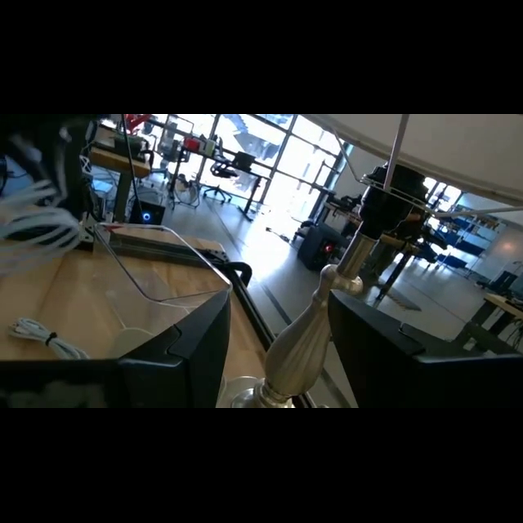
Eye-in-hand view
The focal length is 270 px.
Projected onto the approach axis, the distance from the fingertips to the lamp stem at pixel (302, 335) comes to 0.124 meters.
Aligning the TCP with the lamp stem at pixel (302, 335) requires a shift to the right.
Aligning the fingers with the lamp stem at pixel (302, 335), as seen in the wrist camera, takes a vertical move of 0.106 meters down.
